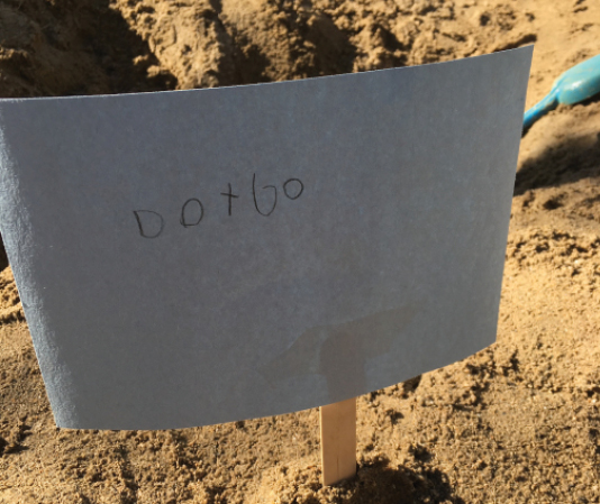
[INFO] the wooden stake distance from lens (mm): 486
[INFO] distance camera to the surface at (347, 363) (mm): 419
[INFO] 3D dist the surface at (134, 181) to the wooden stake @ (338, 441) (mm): 191
